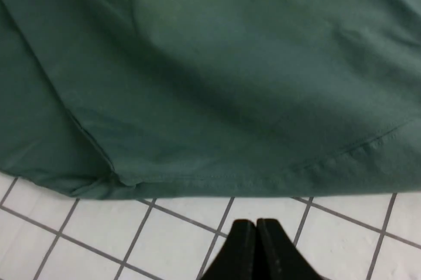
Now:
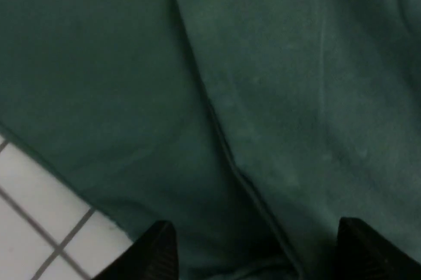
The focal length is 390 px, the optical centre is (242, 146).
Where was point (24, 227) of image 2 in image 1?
out of view
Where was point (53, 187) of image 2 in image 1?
out of view
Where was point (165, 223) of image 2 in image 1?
on the gripper
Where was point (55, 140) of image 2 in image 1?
out of view
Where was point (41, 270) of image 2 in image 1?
out of view
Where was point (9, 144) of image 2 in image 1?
out of view
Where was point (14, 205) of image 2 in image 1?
out of view
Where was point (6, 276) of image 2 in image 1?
out of view
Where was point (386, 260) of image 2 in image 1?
on the gripper
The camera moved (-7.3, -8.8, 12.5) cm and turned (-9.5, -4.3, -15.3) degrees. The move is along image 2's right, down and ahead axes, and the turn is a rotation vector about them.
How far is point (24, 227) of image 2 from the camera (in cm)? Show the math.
Match in image 1: out of view, so can't triangulate
Depth by eye ~ 15.9 cm
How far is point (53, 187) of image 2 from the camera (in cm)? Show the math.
Match in image 1: out of view, so can't triangulate
Depth by eye ~ 16.2 cm
